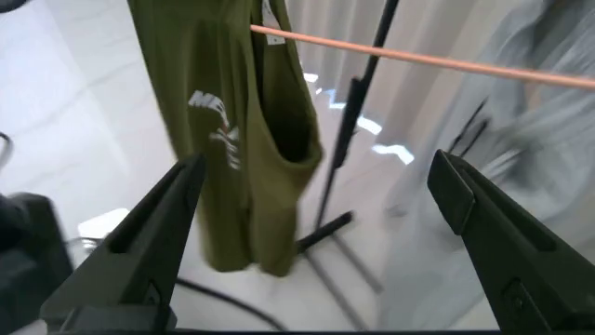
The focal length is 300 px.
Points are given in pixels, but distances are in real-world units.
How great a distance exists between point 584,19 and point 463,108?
0.669ft

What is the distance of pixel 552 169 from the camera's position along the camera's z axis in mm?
299

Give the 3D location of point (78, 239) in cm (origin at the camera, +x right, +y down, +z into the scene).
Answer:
(-81.2, 27.1, 109.6)

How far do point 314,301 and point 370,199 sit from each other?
52.8 centimetres

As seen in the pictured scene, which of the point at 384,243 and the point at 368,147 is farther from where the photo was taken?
the point at 368,147

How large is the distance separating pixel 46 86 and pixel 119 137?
1.934 ft

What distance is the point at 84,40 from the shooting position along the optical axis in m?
1.868

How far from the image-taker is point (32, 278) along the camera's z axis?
37.7 centimetres

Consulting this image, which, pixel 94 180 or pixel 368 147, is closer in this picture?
pixel 94 180

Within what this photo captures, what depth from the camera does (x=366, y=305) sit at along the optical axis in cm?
106.8

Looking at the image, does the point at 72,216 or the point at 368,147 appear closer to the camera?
the point at 72,216

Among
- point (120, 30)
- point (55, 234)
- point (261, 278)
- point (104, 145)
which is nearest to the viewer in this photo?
point (55, 234)

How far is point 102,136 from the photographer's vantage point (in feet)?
4.612

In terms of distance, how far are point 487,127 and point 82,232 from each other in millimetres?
1325

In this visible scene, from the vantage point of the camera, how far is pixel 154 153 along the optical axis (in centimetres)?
138.7

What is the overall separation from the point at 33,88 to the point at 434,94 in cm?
199.3

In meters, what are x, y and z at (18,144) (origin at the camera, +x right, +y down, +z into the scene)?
(-1.253, -0.100, 1.319)

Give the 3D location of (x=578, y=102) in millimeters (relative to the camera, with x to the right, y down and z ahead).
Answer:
(272, -62, 283)

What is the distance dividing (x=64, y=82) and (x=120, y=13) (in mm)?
829

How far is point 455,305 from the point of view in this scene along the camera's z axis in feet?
1.610

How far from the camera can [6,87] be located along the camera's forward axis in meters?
1.523

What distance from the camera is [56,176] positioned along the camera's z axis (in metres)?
1.247

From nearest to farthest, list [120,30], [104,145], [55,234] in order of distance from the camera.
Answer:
1. [55,234]
2. [104,145]
3. [120,30]
